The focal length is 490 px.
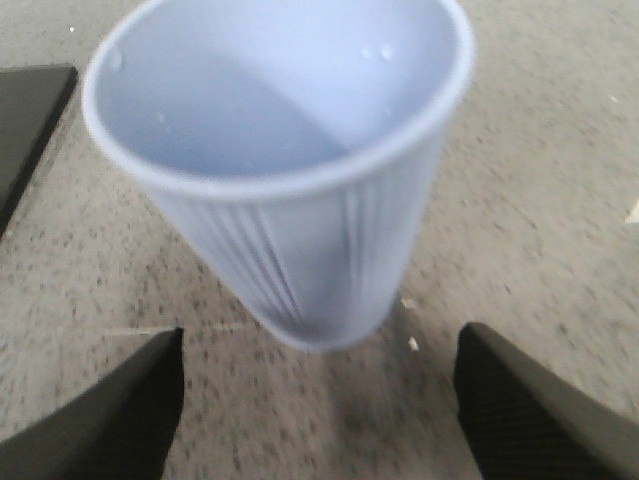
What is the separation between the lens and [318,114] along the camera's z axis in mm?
173

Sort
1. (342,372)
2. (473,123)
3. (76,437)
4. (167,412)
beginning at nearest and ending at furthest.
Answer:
(76,437), (167,412), (342,372), (473,123)

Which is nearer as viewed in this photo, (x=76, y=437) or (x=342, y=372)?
(x=76, y=437)

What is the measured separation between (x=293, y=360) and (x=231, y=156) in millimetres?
80

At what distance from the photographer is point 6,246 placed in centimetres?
23.9

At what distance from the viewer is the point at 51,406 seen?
187 millimetres

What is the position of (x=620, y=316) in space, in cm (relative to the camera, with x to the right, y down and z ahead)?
(11.1, 3.3, 18.5)

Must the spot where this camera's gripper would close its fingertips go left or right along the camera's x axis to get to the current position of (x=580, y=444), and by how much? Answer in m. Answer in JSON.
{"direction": "right", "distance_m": 0.035}

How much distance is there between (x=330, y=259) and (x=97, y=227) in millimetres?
158

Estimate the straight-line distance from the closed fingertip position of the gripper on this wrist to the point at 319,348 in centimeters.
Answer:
6.8

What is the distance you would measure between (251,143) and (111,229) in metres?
0.10

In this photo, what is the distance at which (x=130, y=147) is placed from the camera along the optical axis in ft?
0.44

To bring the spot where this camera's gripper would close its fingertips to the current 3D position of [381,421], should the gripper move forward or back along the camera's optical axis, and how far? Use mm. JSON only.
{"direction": "forward", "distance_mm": 53}

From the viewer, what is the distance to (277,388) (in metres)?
0.18

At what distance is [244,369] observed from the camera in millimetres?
187

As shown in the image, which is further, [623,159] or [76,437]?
[623,159]

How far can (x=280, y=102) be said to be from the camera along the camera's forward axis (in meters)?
0.17

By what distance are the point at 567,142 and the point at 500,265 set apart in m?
0.08

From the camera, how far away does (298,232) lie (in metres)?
0.12

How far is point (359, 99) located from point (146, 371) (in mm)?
109

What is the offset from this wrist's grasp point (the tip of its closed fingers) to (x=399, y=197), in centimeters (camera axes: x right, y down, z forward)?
(2.2, -4.1, 2.5)

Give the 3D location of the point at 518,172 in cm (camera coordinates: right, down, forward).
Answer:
(9.2, -2.7, 23.2)

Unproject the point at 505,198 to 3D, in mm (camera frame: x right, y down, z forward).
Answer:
(83, -14, 223)

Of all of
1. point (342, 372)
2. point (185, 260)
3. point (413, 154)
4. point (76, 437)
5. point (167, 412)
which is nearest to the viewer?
point (76, 437)

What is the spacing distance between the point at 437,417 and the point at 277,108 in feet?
0.40

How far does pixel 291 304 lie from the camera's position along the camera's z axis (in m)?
0.15
